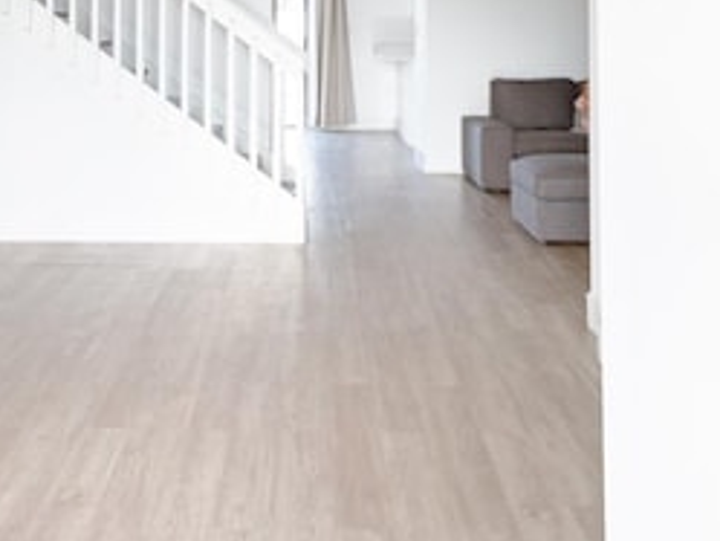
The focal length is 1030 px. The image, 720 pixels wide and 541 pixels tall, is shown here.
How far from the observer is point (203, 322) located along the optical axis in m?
3.95

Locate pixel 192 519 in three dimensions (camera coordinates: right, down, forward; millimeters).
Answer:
(-361, 525, 2252)

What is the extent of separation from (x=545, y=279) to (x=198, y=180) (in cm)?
203

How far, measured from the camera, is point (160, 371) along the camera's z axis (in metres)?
3.32

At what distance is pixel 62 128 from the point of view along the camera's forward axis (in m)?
5.58

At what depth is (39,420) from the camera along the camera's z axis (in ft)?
9.32

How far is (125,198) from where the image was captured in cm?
565

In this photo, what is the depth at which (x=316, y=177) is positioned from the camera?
855cm

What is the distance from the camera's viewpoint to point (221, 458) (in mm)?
2600

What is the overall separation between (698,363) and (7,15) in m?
5.06

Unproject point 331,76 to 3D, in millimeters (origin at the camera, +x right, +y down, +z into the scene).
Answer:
(-354, -2332, 12172)

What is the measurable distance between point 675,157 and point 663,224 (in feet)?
0.32

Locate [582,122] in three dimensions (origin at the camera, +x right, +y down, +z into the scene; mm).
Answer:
(1612, -1084, 7499)

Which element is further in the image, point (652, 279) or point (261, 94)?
point (261, 94)

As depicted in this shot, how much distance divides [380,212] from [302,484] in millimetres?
4340

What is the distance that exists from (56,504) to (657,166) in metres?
1.56

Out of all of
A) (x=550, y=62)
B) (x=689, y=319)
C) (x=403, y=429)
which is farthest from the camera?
(x=550, y=62)

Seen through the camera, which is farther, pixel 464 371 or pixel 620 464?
pixel 464 371

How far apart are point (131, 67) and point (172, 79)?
0.33m

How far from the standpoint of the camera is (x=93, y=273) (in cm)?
481

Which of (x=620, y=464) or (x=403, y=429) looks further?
(x=403, y=429)

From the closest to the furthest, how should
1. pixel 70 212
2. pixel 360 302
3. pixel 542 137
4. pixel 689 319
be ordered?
pixel 689 319 < pixel 360 302 < pixel 70 212 < pixel 542 137

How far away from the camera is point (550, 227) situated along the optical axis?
5.55 metres
